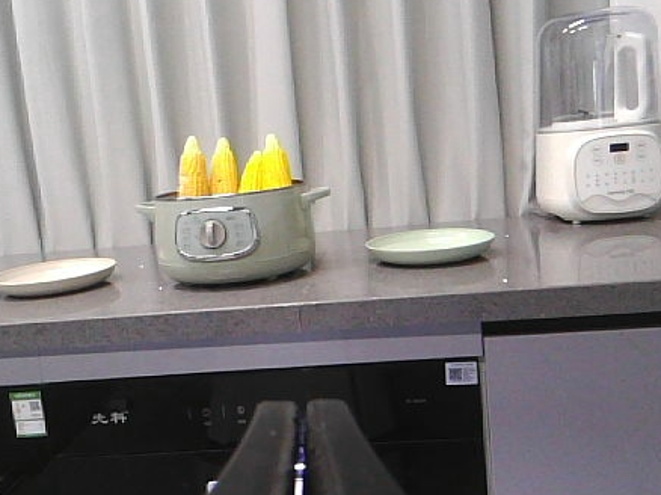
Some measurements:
Side to side, the width of the blender at (598, 119) is about 220 mm.
The distance from the camera to the counter at (574, 278) is 940 mm.
The straight-line distance between the pot at (230, 239) and the blender at (598, 119) is 712 mm.
Along its longest axis, the blender at (598, 119) measures 361 mm.
The depth of the blender at (598, 119) is 1316 mm.
